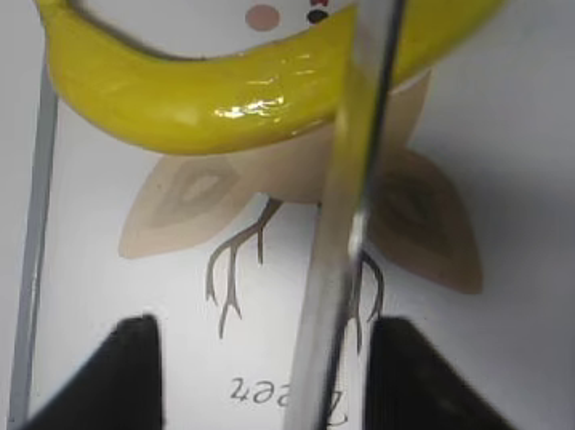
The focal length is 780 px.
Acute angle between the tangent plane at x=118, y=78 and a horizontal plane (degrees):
6°
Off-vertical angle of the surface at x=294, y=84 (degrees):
72°
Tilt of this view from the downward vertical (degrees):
5°
